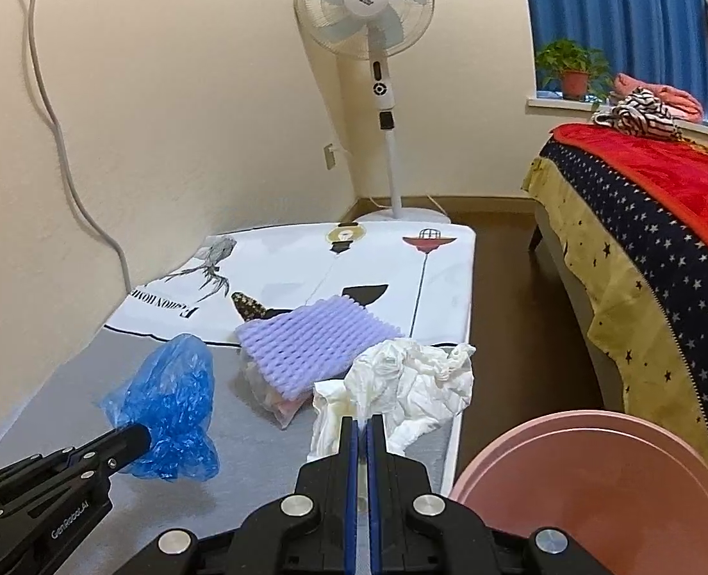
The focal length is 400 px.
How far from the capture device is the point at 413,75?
1.37m

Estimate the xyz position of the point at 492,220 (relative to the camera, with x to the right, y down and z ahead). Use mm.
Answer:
(583, -294, 1589)

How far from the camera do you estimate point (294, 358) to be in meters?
0.32

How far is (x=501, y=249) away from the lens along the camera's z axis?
1.37 meters

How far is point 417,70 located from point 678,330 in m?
1.39

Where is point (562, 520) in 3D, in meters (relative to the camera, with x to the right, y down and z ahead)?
(0.206, 0.222, 0.296)

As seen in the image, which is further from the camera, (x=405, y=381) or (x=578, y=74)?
(x=578, y=74)

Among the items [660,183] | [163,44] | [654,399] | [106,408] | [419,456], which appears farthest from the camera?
[163,44]

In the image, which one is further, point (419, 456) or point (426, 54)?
point (426, 54)

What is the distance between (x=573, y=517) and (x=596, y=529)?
3.2 centimetres

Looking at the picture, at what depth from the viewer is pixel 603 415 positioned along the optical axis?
0.878 ft

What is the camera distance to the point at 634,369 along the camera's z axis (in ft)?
1.28

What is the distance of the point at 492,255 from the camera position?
1331 millimetres

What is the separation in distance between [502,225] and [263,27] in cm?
115.6

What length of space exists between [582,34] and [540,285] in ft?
5.17

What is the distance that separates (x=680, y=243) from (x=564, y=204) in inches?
20.20

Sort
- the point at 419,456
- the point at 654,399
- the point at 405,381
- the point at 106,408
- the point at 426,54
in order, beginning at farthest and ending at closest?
the point at 426,54, the point at 654,399, the point at 419,456, the point at 106,408, the point at 405,381

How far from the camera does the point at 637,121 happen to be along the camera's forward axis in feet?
2.27

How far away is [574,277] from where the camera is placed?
720 millimetres

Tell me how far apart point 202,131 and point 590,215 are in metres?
0.74

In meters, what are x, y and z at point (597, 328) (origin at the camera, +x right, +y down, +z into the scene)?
(0.348, 0.050, 0.485)

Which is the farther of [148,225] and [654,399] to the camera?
[148,225]

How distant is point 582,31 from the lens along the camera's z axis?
152.2cm
